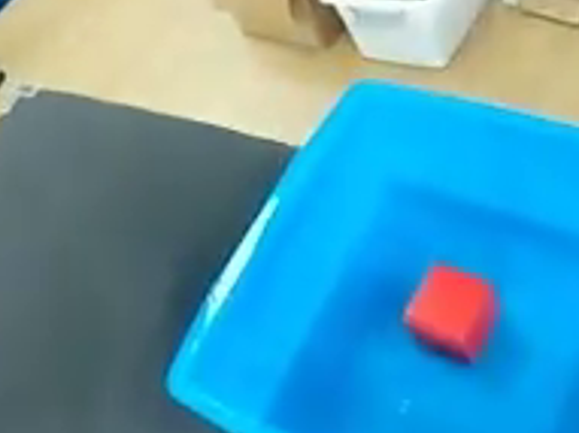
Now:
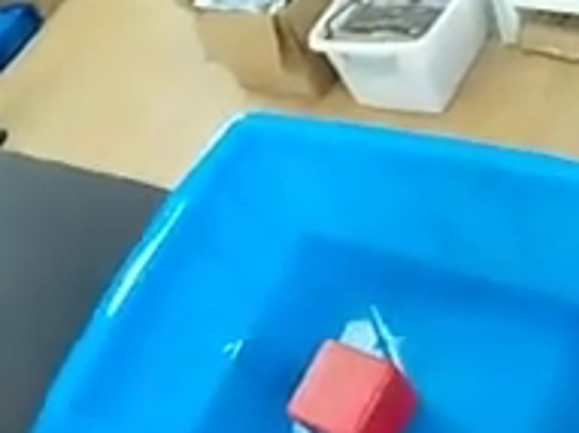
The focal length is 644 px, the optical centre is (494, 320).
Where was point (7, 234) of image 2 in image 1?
[82, 174]
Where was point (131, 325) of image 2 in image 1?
[269, 253]
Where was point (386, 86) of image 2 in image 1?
[392, 40]
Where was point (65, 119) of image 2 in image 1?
[65, 60]
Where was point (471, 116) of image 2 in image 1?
[471, 71]
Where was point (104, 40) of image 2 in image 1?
out of view
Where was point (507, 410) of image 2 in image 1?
[566, 328]
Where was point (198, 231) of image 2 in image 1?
[321, 179]
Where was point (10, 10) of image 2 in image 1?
out of view
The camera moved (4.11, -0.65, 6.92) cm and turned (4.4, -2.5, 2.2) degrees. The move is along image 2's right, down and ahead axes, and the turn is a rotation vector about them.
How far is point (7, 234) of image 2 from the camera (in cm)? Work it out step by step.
Match in image 1: (82, 174)
Lens distortion: too large to triangulate
Estimated depth ≈ 33.0 cm
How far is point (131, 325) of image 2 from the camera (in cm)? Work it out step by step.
Match in image 1: (269, 253)
Lens distortion: too large to triangulate
Estimated depth ≈ 20.0 cm
